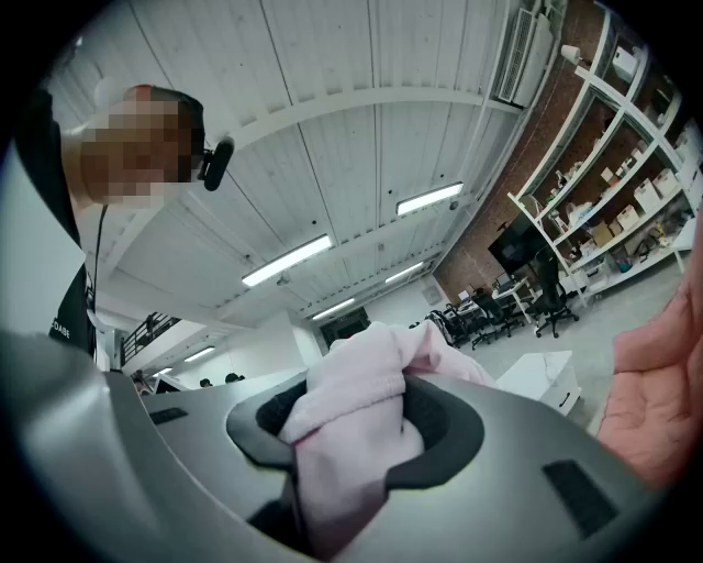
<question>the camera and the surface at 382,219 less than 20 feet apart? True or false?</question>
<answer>True.</answer>
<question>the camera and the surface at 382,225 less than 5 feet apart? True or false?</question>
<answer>False.</answer>
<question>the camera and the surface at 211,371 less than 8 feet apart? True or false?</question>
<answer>False.</answer>
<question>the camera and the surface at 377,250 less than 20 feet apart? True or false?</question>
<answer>True.</answer>
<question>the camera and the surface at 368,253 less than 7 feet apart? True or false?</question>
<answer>False.</answer>
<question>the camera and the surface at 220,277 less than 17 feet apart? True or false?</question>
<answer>True.</answer>
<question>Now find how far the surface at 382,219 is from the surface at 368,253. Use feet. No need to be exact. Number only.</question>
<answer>3</answer>
